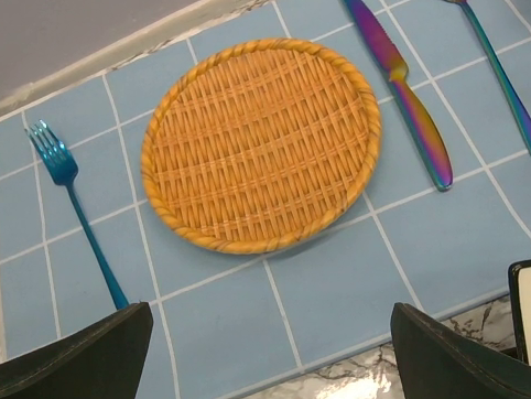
Going by the picture, should the knife at (x=423, y=129) be shifted left or right to make it less off-centre?

left

From the camera's view, does putting your hand on the left side of the knife at (x=423, y=129) and pushing move the knife at (x=423, y=129) toward the blue fork at (x=58, y=161)?

no

In the camera view, which side of the blue fork at (x=58, y=161), right or left, faces away from the gripper?

left

